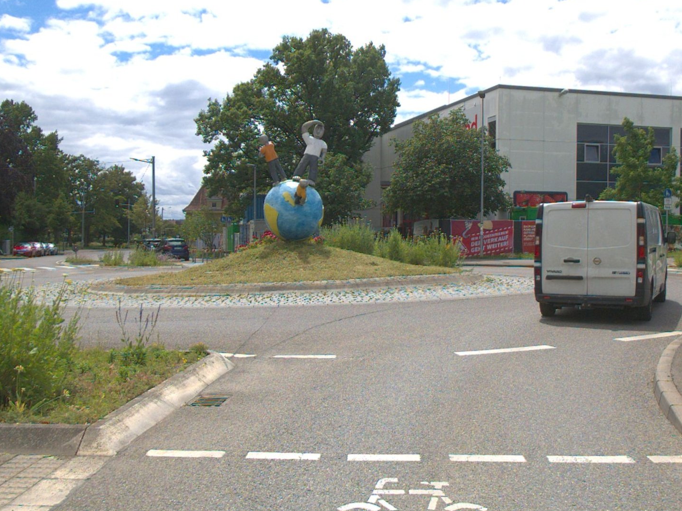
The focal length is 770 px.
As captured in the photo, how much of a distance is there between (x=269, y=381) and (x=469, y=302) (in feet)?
27.2

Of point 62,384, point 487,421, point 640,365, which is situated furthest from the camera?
point 640,365

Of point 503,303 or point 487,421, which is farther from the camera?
point 503,303

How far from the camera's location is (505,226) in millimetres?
41512

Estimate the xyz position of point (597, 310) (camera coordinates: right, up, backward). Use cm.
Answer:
(473, -97, -1407)

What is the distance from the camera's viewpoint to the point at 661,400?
6.98 meters

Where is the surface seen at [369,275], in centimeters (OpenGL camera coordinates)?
(71, -47, -1929)

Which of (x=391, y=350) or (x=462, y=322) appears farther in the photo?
(x=462, y=322)

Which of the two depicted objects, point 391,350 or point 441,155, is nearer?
point 391,350

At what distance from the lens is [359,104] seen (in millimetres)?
59653

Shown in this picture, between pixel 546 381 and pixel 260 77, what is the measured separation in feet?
192

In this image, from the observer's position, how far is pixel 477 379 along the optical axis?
797 centimetres

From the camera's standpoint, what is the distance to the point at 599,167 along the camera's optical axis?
165 feet

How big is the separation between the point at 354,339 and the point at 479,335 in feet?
5.95

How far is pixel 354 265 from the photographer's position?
21327 millimetres

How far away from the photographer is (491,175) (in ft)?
135

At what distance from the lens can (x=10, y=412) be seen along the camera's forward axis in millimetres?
6256

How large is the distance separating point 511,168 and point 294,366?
41.7 metres

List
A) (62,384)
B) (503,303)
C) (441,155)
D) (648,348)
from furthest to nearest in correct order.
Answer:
(441,155), (503,303), (648,348), (62,384)

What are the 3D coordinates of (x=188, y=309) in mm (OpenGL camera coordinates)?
(-2993, -1017, -15212)

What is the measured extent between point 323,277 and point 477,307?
5267 mm

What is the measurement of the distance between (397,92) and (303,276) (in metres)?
43.3

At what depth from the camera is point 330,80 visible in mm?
54061
